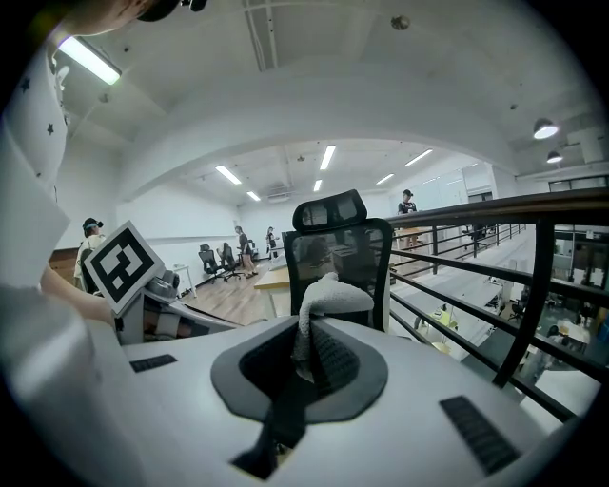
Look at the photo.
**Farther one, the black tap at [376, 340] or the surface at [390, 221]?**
I'd need a view that shows the black tap, and this one doesn't.

